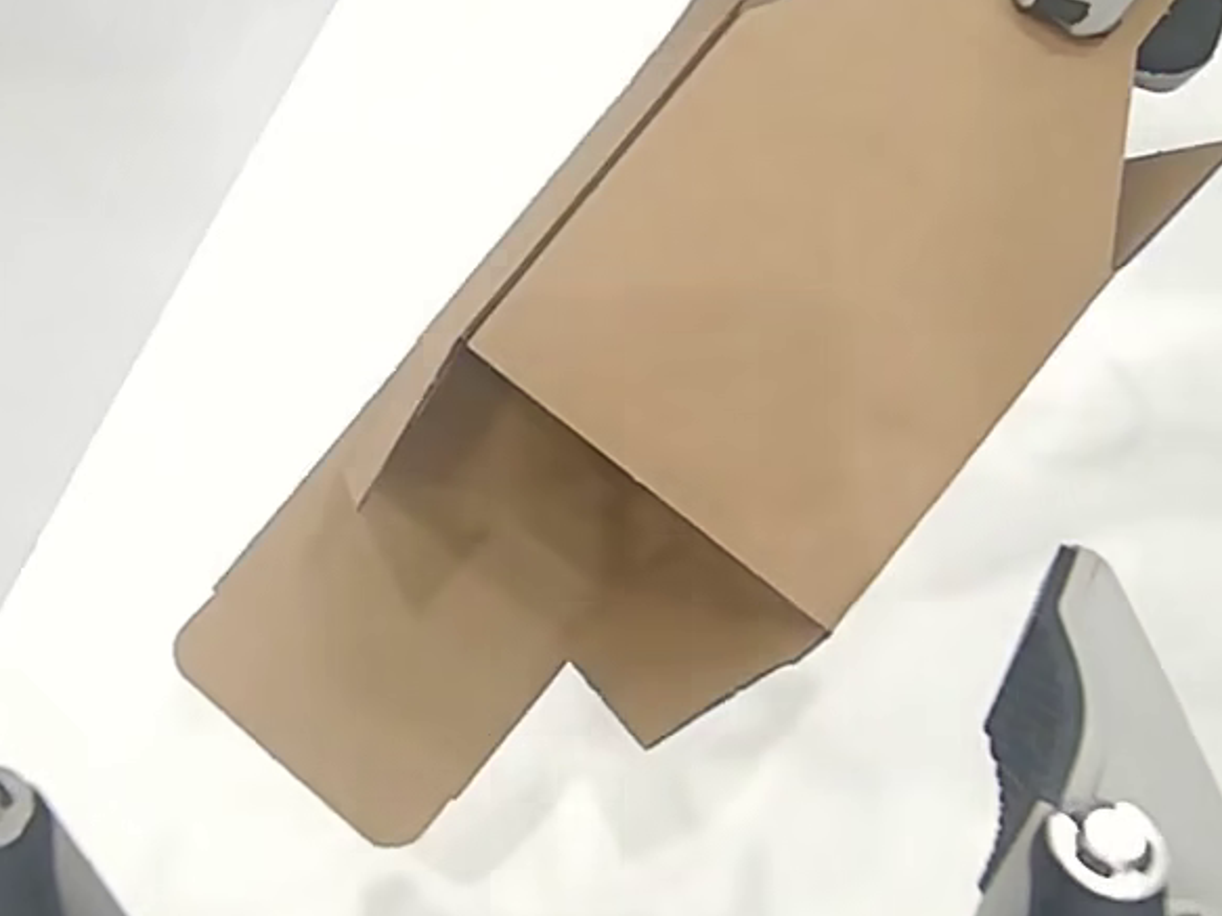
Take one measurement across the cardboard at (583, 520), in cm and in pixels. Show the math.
Actual span: about 21.4 cm
Edges: (339, 814), (1013, 6)
Span in pixels = sqrt((1013 - 339)^2 + (814 - 6)^2) = 1052 px
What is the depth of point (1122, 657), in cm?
10.3
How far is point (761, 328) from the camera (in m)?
0.168
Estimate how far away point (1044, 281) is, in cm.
16.8
